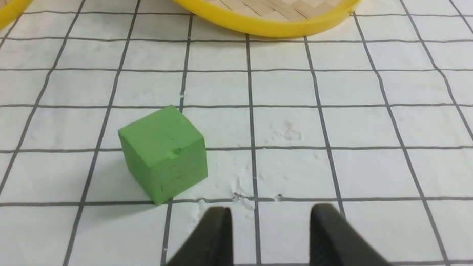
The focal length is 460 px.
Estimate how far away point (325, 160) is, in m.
0.287
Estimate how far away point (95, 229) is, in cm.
24.7
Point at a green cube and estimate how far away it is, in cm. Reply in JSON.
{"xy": [162, 141], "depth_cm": 24.6}
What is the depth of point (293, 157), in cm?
28.8
